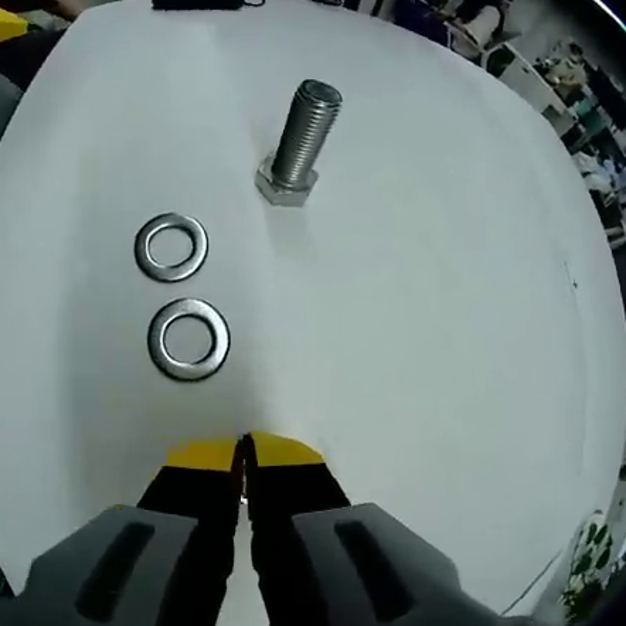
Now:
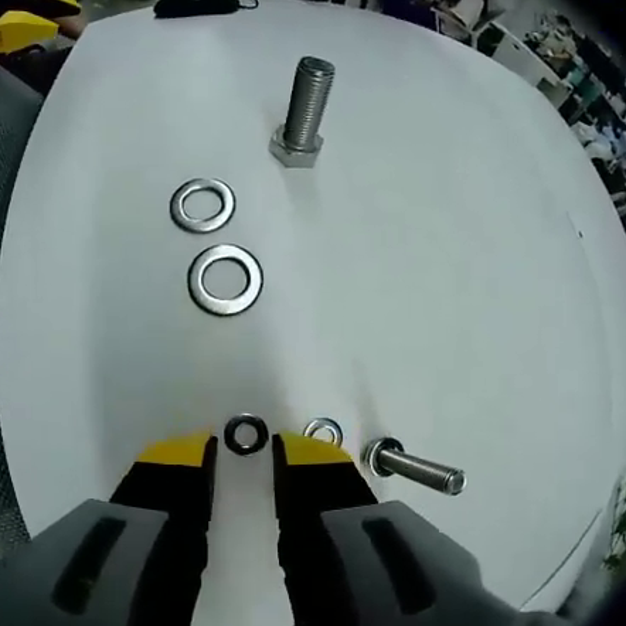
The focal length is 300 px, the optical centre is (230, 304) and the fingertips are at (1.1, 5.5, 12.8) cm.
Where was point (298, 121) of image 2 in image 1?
[290, 155]
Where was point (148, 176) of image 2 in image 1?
[120, 201]
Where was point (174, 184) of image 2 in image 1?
[143, 218]
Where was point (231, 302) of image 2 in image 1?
[194, 366]
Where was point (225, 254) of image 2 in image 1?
[191, 310]
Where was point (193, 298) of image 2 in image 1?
[153, 358]
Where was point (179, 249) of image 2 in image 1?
[142, 297]
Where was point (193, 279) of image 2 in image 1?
[153, 337]
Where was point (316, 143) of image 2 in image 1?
[309, 181]
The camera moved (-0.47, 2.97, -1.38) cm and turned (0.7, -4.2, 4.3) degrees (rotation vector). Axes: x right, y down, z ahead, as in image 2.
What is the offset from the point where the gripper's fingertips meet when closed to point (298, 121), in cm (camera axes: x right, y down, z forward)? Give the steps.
In image 1: (290, 155)
Lens distortion: too large to triangulate
Depth ≈ 13.7 cm
Right of the camera ≈ 3.6 cm
Down from the camera ≈ -9.9 cm
Offset = (right, down, depth) - fingertips = (3.6, -9.9, 13.7) - (1.1, 5.5, 12.8) = (2.5, -15.4, 0.9) cm
If I closed now, would that point be between the fingertips? no
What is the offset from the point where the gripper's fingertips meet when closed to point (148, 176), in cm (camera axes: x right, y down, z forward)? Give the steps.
In image 1: (120, 201)
Lens distortion: too large to triangulate
Depth ≈ 16.4 cm
Right of the camera ≈ -5.0 cm
Down from the camera ≈ -7.7 cm
Offset = (right, down, depth) - fingertips = (-5.0, -7.7, 16.4) - (1.1, 5.5, 12.8) = (-6.1, -13.2, 3.6) cm
If I closed now, would that point be between the fingertips? no
